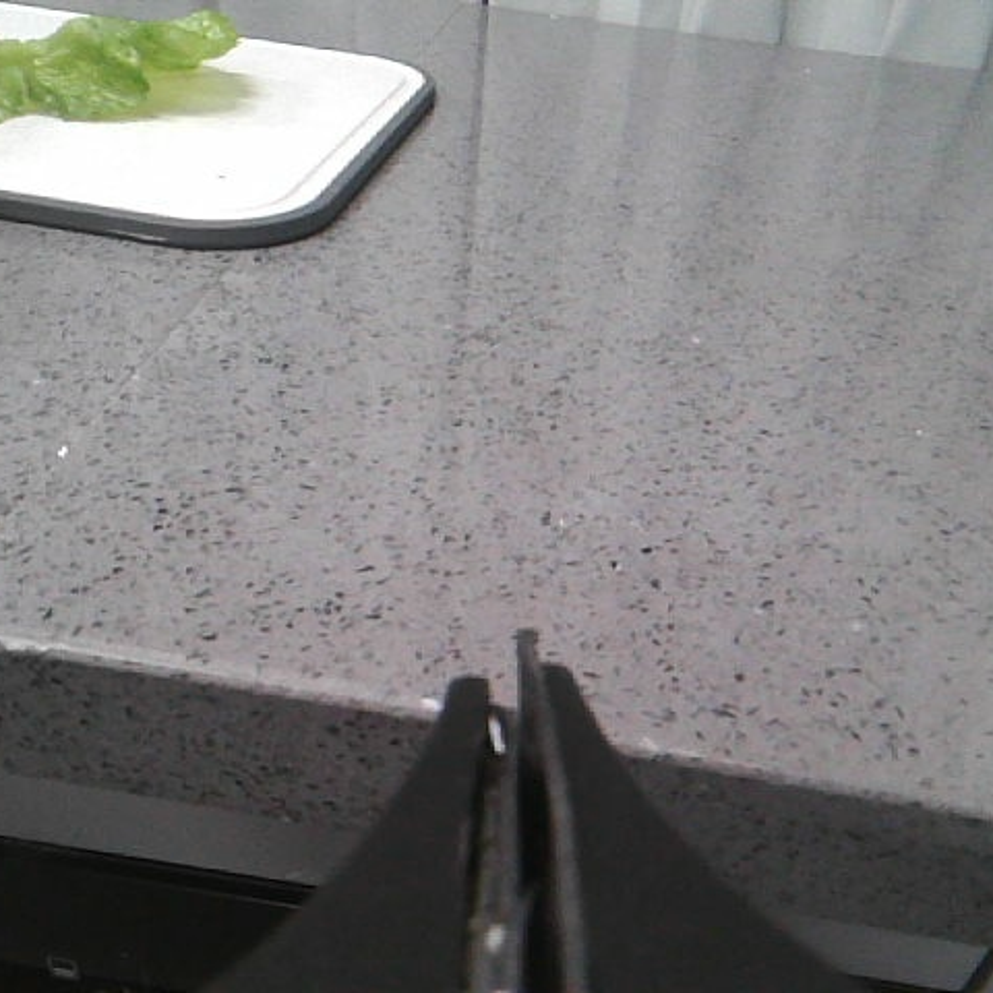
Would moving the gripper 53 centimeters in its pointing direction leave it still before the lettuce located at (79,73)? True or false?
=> false
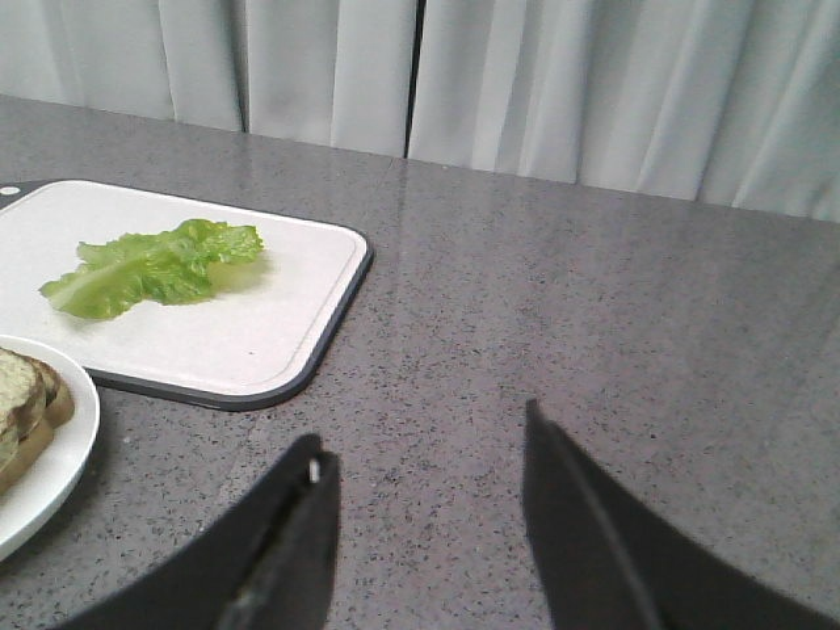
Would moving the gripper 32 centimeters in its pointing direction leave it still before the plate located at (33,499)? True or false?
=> false
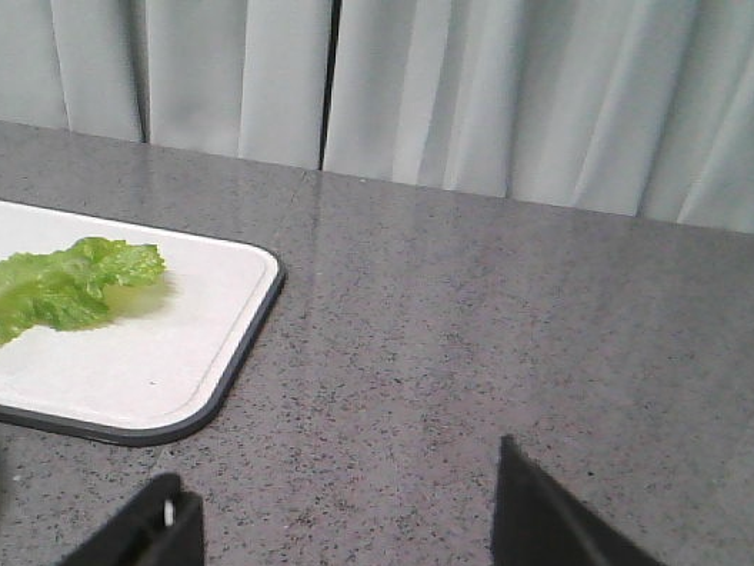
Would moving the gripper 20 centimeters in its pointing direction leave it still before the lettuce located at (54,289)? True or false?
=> true
